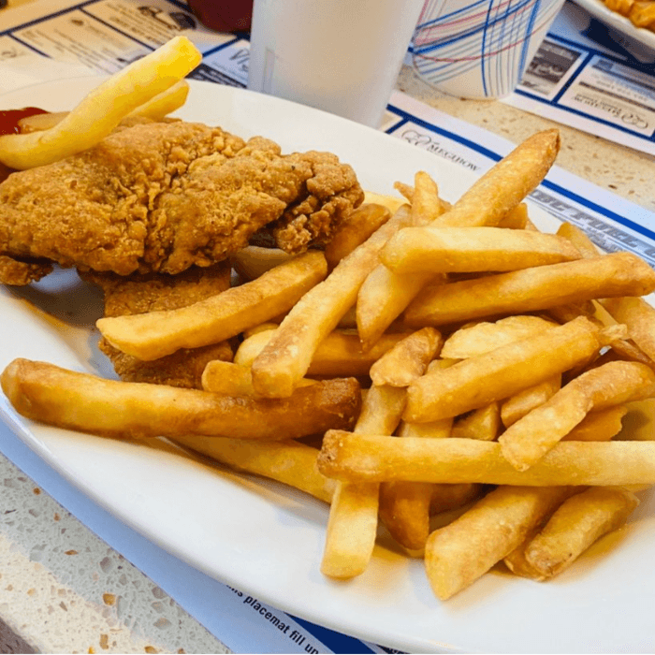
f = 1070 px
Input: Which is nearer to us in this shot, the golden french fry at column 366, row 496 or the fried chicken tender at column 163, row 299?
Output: golden french fry
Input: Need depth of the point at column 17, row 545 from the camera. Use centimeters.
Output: 29.3
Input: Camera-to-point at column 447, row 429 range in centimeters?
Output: 28.8
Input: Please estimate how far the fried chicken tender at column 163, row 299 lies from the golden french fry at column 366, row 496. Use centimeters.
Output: 9.2
